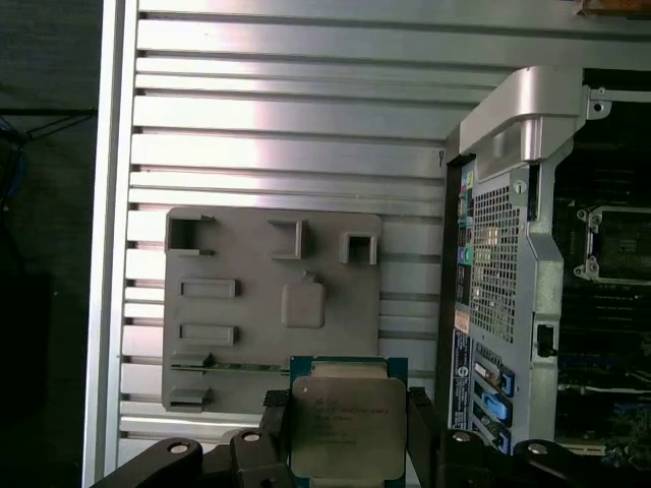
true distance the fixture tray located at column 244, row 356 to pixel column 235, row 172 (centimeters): 18.9
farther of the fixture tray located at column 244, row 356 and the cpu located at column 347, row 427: fixture tray
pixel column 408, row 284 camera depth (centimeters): 41.6
